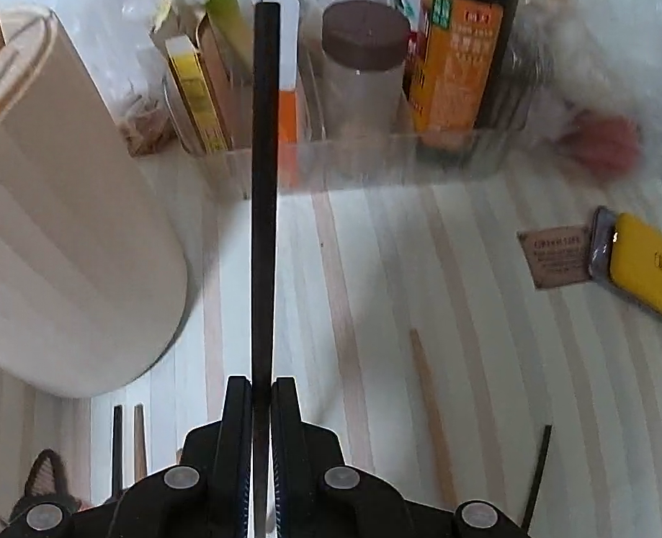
Between the black chopstick near (265, 191) and point (304, 396), the nearer to the camera turns out to be the black chopstick near (265, 191).
Comparing how far point (468, 431) and point (430, 270) are from the camera, the nearer is point (468, 431).
The distance from the camera to point (531, 24) is 26.5 centimetres.
The segment joining the black chopstick near (265, 191) and point (430, 270) has a length of 22.6 centimetres.
